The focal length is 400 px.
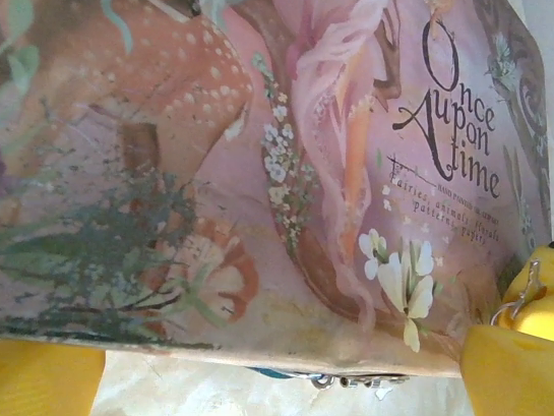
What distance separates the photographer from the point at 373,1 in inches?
4.54

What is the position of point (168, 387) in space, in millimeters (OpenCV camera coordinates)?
(-41, 67, 151)

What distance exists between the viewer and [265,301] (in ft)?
0.258

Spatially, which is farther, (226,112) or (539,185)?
(539,185)

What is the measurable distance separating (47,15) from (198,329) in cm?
5.4

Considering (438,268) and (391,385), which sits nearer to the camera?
(438,268)

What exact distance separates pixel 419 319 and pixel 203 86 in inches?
3.40

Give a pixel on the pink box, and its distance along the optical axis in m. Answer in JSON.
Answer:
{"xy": [265, 154], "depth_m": 0.083}

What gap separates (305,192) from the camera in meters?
0.090

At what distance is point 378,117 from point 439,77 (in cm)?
4.4

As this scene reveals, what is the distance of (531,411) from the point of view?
7.1 cm

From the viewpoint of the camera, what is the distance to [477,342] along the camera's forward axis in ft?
0.290

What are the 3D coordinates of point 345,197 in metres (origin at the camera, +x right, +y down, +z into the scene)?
(0.017, -0.003, 0.099)

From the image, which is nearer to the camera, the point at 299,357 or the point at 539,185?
the point at 299,357

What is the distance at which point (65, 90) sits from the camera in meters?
0.058

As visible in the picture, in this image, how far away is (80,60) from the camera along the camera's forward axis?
0.060 metres

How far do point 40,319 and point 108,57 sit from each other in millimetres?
40

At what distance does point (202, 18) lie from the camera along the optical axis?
75 mm
